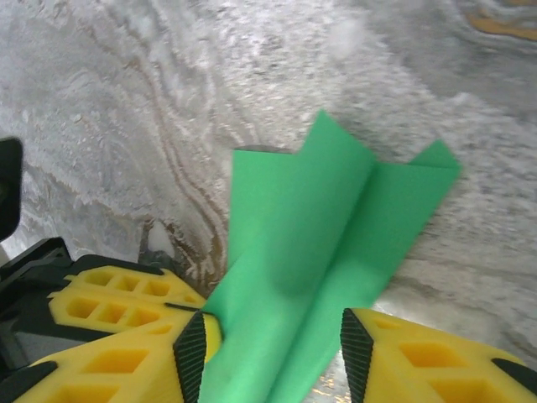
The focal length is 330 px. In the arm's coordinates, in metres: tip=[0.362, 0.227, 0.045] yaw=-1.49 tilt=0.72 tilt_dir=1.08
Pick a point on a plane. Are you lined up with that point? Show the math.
Plane: pixel (319, 243)
Going straight down, the gripper lands at: (310, 302)
Error right in the picture ≈ 0.005 m
Error up in the picture ≈ 0.021 m
Picture right, in the arm's axes = (cos(yaw), sin(yaw)) = (cos(-1.49), sin(-1.49)) = (0.081, -0.997)
Picture up, in the arm's axes = (-sin(yaw), cos(yaw)) = (0.997, 0.081)
Move = error right · picture right + error up · picture up = 0.005 · (0.081, -0.997) + 0.021 · (0.997, 0.081) = (0.021, -0.003) m
Goal = tip + move = (0.362, 0.227) + (0.021, -0.003) = (0.383, 0.224) m
Length of the move = √(0.021² + (-0.003)²) = 0.021 m
Lined up (within 0.02 m)? 0.021 ≥ 0.02, so no
